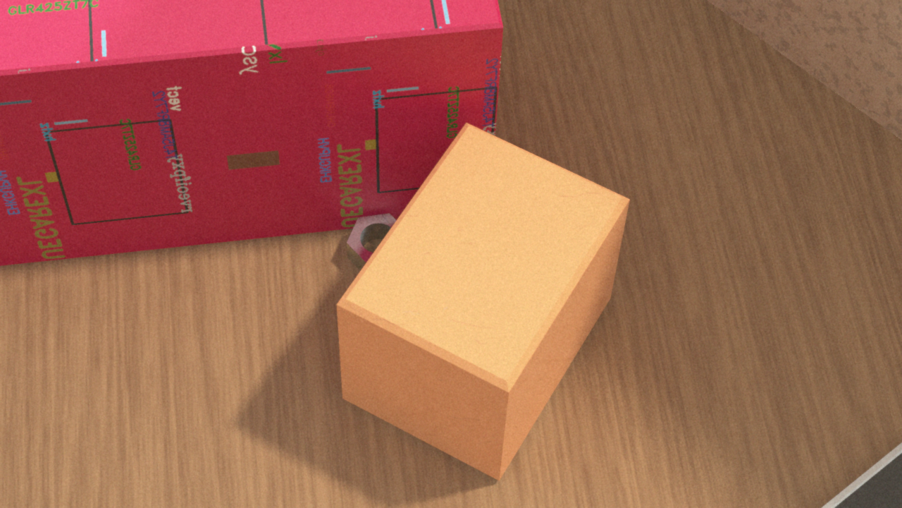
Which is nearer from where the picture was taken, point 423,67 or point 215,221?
point 423,67

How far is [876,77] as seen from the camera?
1.360 feet

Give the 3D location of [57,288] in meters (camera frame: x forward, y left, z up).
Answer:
(0.393, 0.091, -0.008)

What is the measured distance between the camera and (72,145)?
361 mm

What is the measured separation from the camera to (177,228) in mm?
393

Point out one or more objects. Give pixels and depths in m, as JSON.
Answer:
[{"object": "block", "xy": [480, 298], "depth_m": 0.344}]

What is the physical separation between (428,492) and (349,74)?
0.091 metres

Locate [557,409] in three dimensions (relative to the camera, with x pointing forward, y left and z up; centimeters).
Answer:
(37.9, -2.4, -3.5)

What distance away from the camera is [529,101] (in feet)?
1.397

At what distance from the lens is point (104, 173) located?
37.1 cm

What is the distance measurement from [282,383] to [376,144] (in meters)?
0.058

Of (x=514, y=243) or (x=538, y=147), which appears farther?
(x=538, y=147)

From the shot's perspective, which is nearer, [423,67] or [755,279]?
[423,67]

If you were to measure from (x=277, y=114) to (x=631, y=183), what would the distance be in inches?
3.79

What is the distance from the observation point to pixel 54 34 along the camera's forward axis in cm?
34.4

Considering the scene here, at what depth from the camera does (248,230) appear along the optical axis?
39.7 cm

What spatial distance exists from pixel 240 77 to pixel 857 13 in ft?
0.500

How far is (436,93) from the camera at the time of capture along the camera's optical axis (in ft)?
1.195
